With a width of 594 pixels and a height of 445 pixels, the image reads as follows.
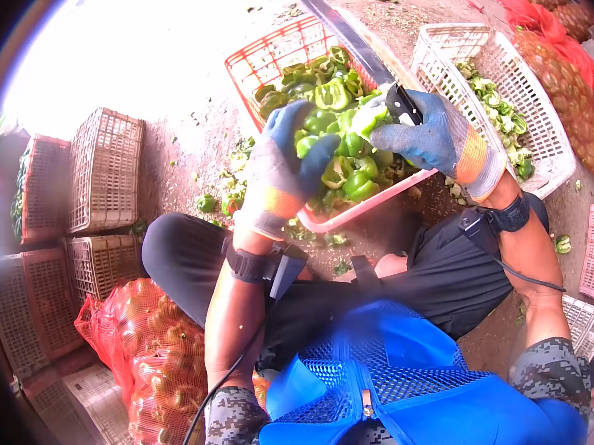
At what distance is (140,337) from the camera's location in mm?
505

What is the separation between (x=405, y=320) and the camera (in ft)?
1.063

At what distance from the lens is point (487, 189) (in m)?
0.169

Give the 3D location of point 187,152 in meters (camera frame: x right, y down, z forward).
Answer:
(-0.429, -0.273, 0.783)

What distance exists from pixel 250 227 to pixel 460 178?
0.738 feet

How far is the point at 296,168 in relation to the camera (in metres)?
0.234

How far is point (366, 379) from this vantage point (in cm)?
22.9

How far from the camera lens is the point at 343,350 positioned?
31.6 centimetres

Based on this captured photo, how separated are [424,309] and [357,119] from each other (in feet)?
1.009

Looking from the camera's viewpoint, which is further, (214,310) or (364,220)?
(364,220)

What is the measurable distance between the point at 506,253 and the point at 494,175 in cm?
13.6

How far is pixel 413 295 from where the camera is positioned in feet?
1.012

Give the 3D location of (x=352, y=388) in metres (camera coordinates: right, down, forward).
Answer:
(0.062, 0.202, 0.219)

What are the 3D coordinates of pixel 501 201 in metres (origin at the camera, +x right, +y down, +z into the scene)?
(0.217, -0.027, 0.171)

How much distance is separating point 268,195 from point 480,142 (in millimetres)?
223

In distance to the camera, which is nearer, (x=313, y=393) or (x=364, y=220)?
(x=313, y=393)

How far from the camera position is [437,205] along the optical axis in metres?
0.616

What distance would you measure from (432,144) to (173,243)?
34.1 centimetres

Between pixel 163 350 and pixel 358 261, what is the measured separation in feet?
2.020

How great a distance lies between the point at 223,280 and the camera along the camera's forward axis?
277 millimetres
